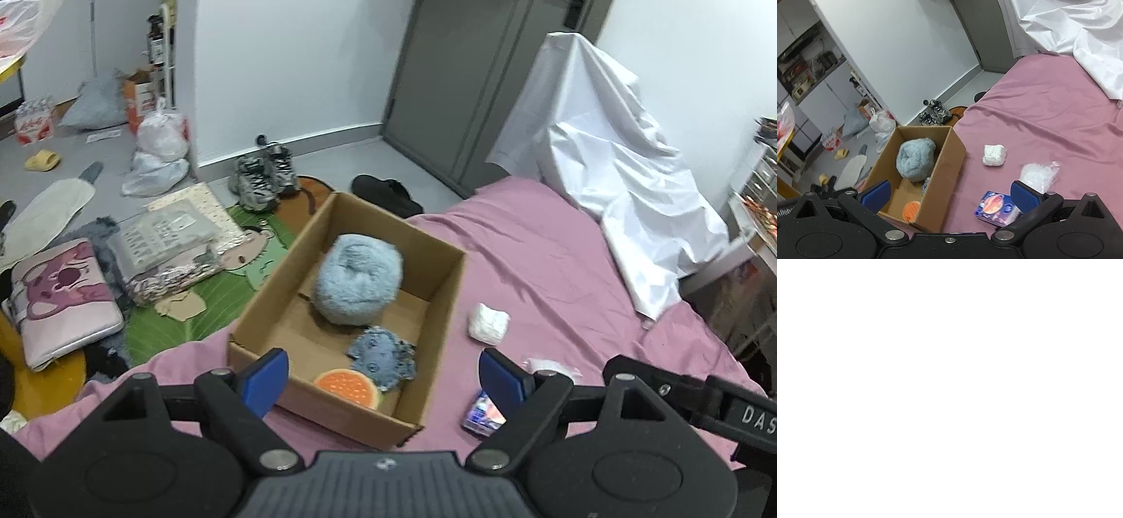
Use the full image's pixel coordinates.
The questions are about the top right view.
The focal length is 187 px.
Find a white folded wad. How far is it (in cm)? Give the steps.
Location: (994, 155)
Edges: (983, 155), (1006, 155)
Size in the image = 1006 − 983 = 23 px
Physical size ≈ 4.4 cm
Distance from the camera = focal length × physical size / size in the image = 187 × 4.4 / 23 = 35.8 cm
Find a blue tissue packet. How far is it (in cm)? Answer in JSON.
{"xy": [996, 208], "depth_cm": 26.8}
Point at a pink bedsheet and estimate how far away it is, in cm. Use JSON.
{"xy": [1057, 112], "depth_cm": 35.9}
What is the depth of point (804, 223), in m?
0.049
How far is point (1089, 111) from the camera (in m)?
0.315
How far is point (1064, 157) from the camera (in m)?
0.290
